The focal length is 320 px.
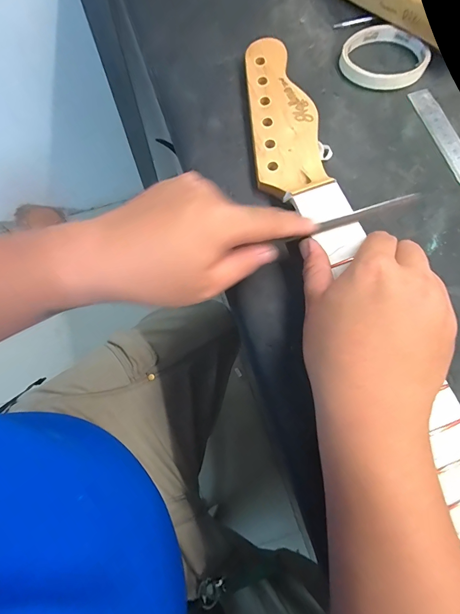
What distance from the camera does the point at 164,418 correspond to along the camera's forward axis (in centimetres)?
45.0

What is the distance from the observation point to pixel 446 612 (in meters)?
0.152

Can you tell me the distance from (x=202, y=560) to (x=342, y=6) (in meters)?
0.699

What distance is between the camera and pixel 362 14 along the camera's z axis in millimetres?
383

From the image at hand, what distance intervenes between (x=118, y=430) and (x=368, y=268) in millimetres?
378

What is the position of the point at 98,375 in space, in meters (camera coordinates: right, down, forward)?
(-0.187, 0.099, 0.461)

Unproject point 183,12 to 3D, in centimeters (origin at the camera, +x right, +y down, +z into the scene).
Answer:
(-5.2, -33.0, 38.5)

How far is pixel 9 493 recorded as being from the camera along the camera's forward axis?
0.208 meters

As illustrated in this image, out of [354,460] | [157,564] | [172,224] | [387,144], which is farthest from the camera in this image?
[387,144]

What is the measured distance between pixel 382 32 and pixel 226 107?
0.198m

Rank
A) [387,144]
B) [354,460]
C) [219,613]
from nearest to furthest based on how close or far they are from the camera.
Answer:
[354,460], [387,144], [219,613]

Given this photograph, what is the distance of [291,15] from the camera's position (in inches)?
15.38

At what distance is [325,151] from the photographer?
32.8 centimetres

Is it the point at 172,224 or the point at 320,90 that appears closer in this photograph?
the point at 172,224

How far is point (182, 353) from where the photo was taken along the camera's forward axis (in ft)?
1.609

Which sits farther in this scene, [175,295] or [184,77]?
[184,77]

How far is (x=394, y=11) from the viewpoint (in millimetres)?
359

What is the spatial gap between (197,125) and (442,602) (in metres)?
0.410

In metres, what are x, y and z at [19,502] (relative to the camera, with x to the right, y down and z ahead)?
(-0.137, 0.128, 0.208)

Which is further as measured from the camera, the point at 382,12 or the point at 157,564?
the point at 382,12

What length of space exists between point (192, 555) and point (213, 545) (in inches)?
1.27

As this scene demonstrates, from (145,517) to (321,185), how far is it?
0.381 m

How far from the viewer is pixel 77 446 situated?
0.329 metres
